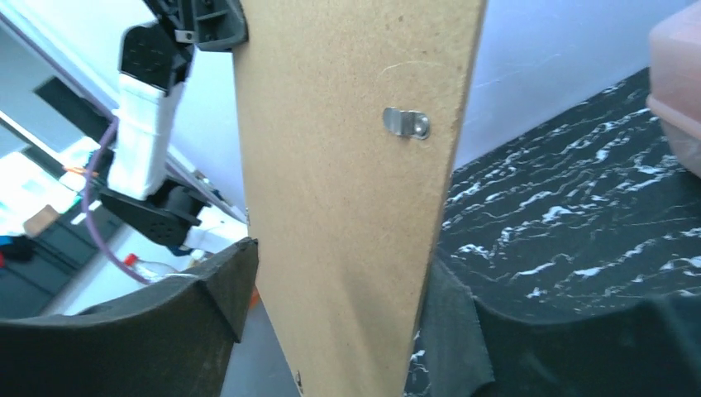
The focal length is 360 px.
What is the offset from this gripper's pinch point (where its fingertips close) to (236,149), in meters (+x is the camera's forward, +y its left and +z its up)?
(0.672, 0.255, 0.139)

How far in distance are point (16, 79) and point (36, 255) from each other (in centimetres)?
117.3

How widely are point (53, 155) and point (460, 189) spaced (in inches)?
115.54

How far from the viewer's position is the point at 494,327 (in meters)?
0.06

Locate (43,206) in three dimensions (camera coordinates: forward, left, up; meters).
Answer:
(2.450, 2.129, -0.029)

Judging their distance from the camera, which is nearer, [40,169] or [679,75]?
[679,75]

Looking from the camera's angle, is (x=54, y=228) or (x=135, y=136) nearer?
(x=135, y=136)

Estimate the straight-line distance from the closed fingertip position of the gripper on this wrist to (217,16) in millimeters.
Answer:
254

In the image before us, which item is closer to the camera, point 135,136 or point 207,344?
point 207,344

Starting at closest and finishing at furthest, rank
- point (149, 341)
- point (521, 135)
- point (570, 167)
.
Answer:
1. point (149, 341)
2. point (570, 167)
3. point (521, 135)

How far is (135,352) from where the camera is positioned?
63 millimetres

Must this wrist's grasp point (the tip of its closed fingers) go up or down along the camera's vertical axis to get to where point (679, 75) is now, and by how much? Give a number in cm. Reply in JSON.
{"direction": "up", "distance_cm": 15.9}

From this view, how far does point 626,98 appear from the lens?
2.175ft

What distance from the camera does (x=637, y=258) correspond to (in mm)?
447

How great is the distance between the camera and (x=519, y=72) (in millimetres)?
714

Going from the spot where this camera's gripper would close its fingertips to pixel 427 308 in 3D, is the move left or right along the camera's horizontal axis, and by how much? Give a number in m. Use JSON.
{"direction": "right", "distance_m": 0.033}

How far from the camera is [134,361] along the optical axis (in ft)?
0.20

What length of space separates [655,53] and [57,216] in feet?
10.51

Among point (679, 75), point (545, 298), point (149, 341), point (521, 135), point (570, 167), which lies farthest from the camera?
point (521, 135)

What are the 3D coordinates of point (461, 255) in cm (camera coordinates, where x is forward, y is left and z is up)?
(62.5, -19.3, -9.4)

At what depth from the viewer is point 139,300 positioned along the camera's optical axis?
0.265 feet

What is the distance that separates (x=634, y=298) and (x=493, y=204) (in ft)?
0.92

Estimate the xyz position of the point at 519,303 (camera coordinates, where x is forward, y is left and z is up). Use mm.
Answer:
(79, -37, -22)

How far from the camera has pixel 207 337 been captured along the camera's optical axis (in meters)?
0.09

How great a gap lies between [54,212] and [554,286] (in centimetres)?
309.4

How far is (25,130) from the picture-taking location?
2.43 meters
